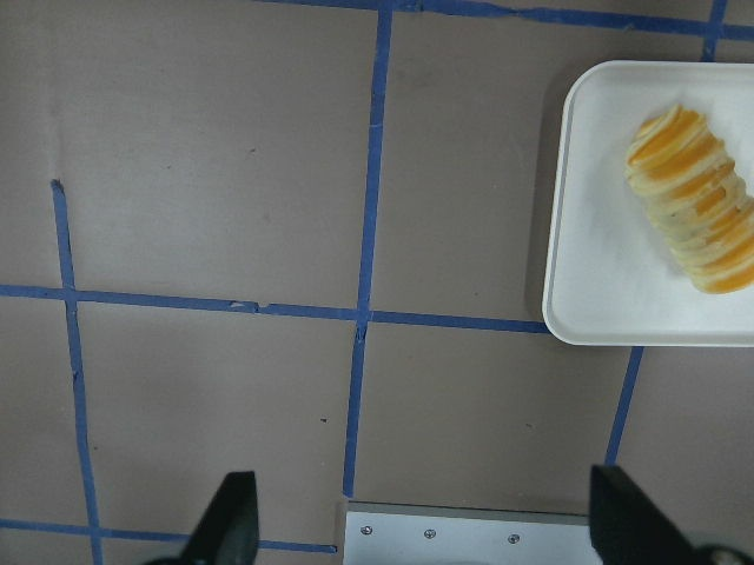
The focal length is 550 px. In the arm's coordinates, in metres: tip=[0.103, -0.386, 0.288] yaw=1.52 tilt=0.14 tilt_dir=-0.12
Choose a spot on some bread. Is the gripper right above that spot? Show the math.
Bread: pixel (685, 179)
Where the gripper would land: (397, 263)
Gap right in the image ≈ 0.202 m
Gap up in the image ≈ 0.065 m
Image right, in the arm's axes = (cos(yaw), sin(yaw)) = (cos(1.52), sin(1.52)) = (0.051, 0.999)
Image up, in the arm's axes = (-sin(yaw), cos(yaw)) = (-0.999, 0.051)
Move = gap right × image right + gap up × image up = 0.202 × (0.051, 0.999) + 0.065 × (-0.999, 0.051) = (-0.055, 0.205) m
New position = tip + move = (0.103, -0.386) + (-0.055, 0.205) = (0.048, -0.181) m
Length of the move = √((-0.055)² + 0.205²) = 0.212 m
Lined up (within 0.02 m)? 0.212 ≥ 0.02, so no
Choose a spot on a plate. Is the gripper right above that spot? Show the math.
Plate: pixel (616, 287)
Where the gripper would land: (397, 263)
Gap right in the image ≈ 0.179 m
Gap up in the image ≈ -0.025 m
Image right, in the arm's axes = (cos(yaw), sin(yaw)) = (cos(1.52), sin(1.52)) = (0.051, 0.999)
Image up, in the arm's axes = (-sin(yaw), cos(yaw)) = (-0.999, 0.051)
Move = gap right × image right + gap up × image up = 0.179 × (0.051, 0.999) + (-0.025) × (-0.999, 0.051) = (0.034, 0.178) m
New position = tip + move = (0.103, -0.386) + (0.034, 0.178) = (0.137, -0.208) m
Length of the move = √(0.034² + 0.178²) = 0.181 m
Lined up (within 0.02 m)? 0.181 ≥ 0.02, so no
